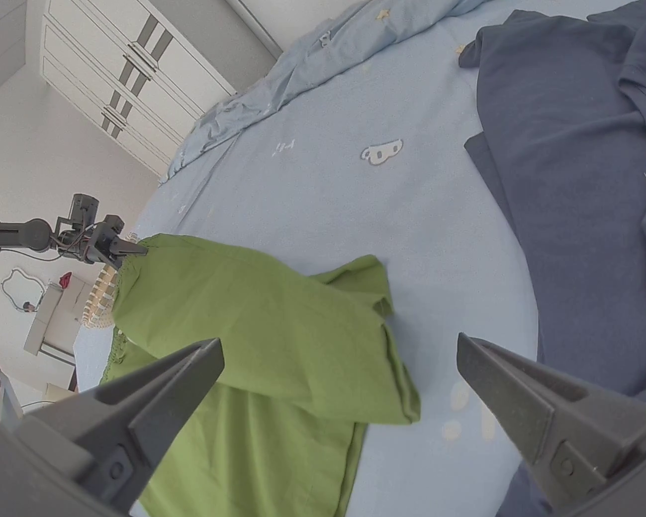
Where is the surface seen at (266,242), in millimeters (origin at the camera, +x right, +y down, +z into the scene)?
(-70, -19, 314)

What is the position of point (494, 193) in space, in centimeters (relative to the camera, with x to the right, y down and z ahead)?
(12.7, -4.4, 16.4)

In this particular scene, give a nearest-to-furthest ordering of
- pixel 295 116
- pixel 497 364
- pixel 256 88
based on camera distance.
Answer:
pixel 497 364
pixel 295 116
pixel 256 88

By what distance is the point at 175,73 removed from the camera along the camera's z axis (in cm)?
111.3

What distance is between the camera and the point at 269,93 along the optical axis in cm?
59.8

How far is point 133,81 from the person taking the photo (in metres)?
1.20

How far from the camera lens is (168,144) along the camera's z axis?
1.73 meters

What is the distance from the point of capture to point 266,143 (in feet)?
1.64

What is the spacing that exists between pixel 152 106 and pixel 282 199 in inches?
70.53

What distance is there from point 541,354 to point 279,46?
1907 millimetres

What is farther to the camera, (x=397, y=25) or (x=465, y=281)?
(x=397, y=25)

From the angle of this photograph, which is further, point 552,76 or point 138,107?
point 138,107

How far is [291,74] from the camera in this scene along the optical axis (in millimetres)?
552

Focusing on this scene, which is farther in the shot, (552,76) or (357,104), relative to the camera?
(357,104)

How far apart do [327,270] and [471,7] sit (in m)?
0.54

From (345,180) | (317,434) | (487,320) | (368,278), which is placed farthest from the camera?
(345,180)

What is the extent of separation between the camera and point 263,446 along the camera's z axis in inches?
6.81

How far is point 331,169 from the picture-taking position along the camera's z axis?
0.997 feet

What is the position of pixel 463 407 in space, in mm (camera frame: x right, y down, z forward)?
(75, 84, 123)

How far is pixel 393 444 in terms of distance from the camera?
135 millimetres

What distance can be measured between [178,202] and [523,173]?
0.83 metres

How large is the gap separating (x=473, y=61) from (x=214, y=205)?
0.51 meters

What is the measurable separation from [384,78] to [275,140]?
243mm
